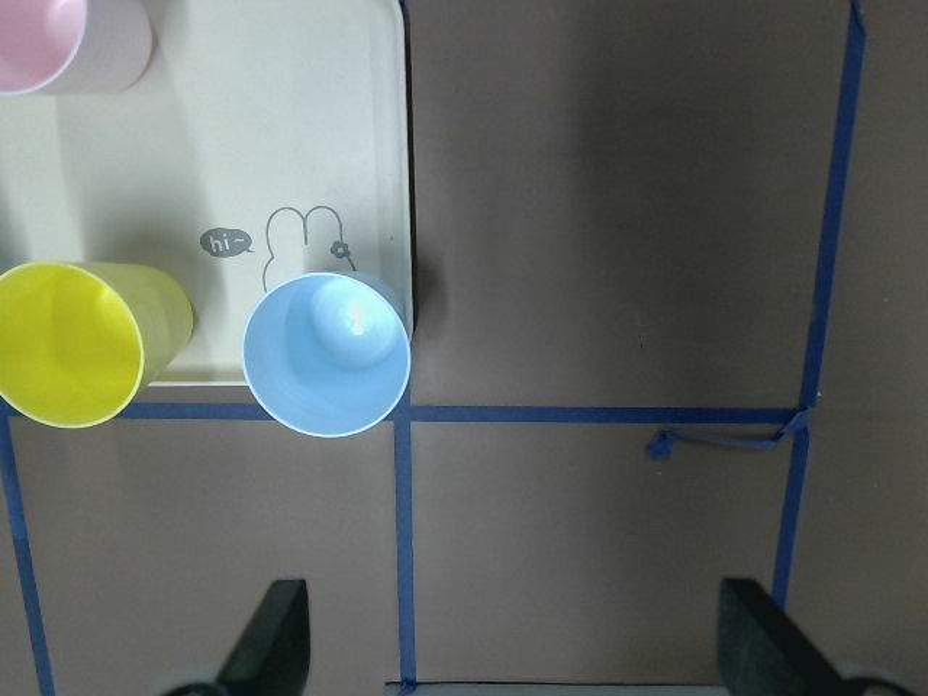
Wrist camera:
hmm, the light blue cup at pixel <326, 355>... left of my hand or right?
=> left
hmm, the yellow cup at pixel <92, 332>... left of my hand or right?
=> left
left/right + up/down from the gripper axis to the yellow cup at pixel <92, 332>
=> left 8.5 inches / up 1.7 inches
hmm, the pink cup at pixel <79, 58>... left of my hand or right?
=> left
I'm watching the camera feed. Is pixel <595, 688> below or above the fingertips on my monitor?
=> below
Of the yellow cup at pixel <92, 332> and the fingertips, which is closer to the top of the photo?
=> the yellow cup at pixel <92, 332>
